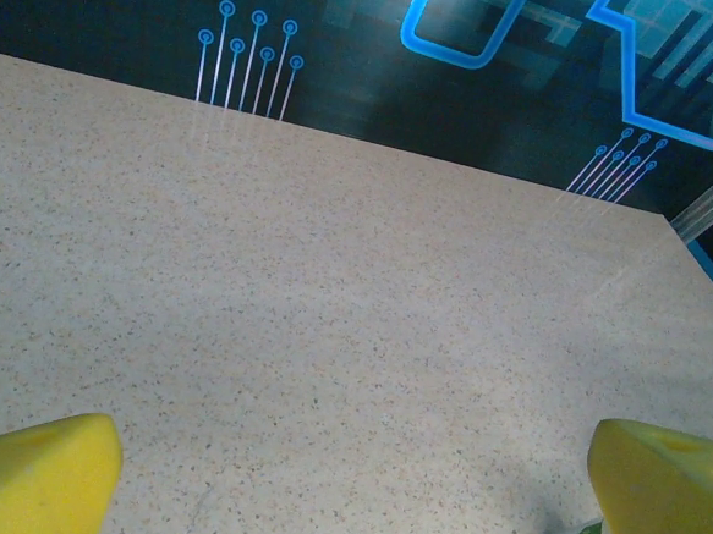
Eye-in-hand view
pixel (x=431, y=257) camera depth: 58.0 centimetres
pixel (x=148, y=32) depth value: 54.4 centimetres
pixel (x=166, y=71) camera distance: 58.0 centimetres
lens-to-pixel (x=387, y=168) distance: 66.8 centimetres
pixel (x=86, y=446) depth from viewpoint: 8.2 centimetres
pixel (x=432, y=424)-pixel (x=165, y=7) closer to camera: pixel (x=432, y=424)
